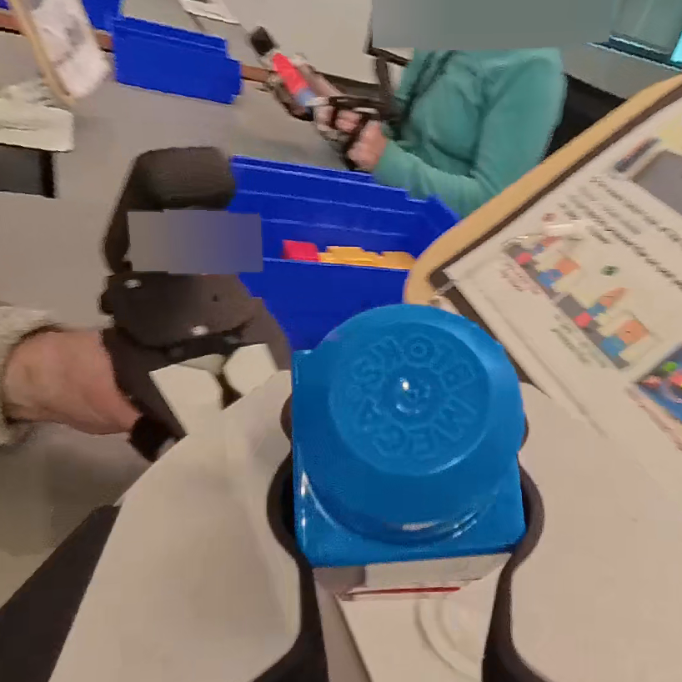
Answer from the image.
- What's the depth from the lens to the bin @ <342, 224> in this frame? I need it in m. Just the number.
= 0.784
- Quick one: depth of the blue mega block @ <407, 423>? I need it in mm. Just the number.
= 79
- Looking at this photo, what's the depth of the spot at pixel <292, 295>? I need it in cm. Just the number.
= 57.9
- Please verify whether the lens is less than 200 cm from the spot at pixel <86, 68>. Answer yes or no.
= Yes
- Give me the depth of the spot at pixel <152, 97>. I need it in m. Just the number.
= 1.650
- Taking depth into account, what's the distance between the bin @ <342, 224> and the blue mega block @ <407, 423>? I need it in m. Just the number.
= 0.718
